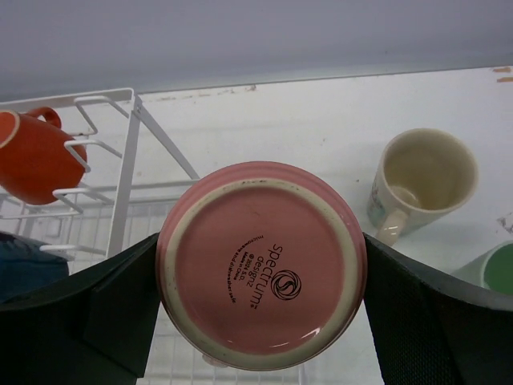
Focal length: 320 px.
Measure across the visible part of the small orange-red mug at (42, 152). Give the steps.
True span ~ 8.0 cm
Edge pixels: (42, 107), (42, 204)
Apparent span = 204 - 107 = 97 px
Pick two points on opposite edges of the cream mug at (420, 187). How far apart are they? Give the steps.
True span ~ 9.3 cm
Edge pixels: (393, 139), (437, 218)
Apparent span = sqrt((437 - 393)**2 + (218 - 139)**2) = 90 px
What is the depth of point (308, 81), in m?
0.544
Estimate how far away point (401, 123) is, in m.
0.487
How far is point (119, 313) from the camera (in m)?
0.097
